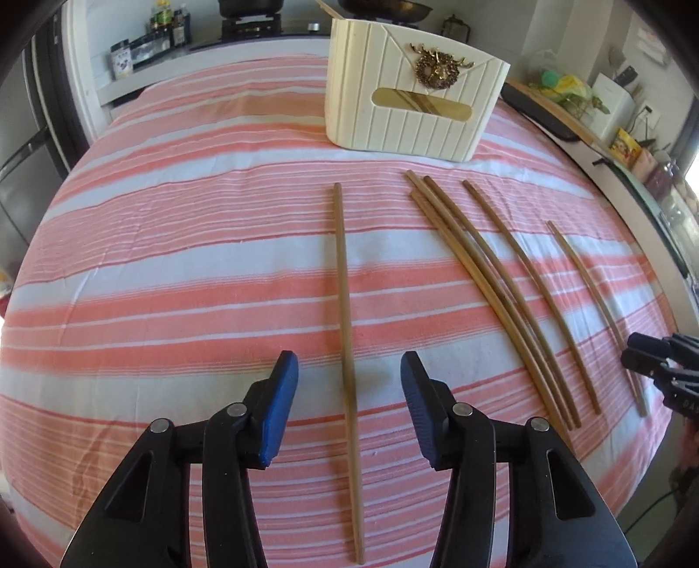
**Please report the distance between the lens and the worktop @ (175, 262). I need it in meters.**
0.146 m

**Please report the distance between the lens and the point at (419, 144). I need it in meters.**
0.226 m

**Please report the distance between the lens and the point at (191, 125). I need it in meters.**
0.237 m

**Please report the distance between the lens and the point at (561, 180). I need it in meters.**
0.289 m

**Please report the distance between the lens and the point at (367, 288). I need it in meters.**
0.152 m

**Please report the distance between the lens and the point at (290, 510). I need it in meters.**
0.088 m

